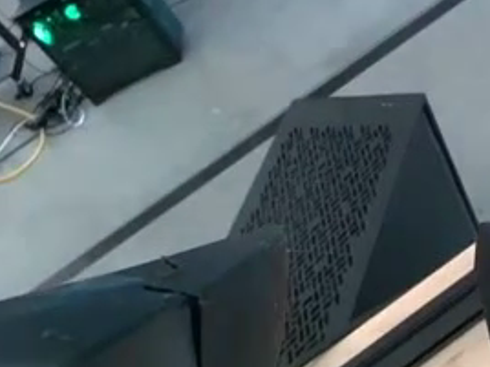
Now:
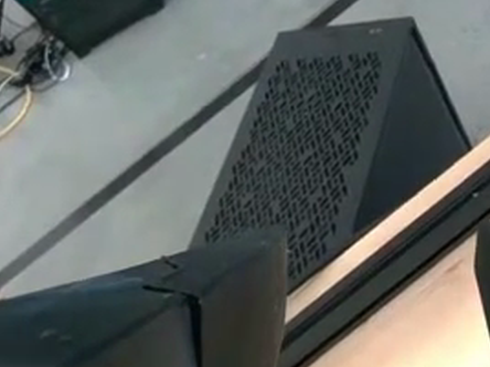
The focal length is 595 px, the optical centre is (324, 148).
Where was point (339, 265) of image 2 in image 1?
[342, 348]
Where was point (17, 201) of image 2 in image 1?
[21, 243]
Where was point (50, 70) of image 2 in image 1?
[65, 115]
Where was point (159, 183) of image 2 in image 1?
[164, 234]
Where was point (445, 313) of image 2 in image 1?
out of view
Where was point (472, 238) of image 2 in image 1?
[474, 329]
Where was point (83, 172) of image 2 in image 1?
[89, 218]
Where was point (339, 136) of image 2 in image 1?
[347, 205]
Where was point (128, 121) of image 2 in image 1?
[138, 170]
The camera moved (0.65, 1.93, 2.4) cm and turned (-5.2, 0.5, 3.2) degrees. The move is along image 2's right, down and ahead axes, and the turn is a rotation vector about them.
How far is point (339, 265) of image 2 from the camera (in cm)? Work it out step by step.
In image 1: (342, 348)
Lens distortion: small
Corrected for the turn = (342, 348) rotated by (5.2, -0.5, -3.2) degrees = (346, 288)
Parallax in y = 288 - 265 = 23 px
Pixels from centre = 288 - 148 = 140 px
Depth = (focal length * move down - pixels from centre * move ahead) / parallax = (595 * 1.93 - 140 * 2.4) / 23 = (1148.35 - 336) / 23 = 812.35 / 23 = 35.3 cm
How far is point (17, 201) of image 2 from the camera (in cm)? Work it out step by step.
In image 1: (21, 243)
Lens distortion: small
Corrected for the turn = (21, 243) rotated by (5.2, -0.5, -3.2) degrees = (22, 205)
Parallax in x = 22 - 17 = 5 px, too small to triangulate
Estimated depth ≈ 211.2 cm
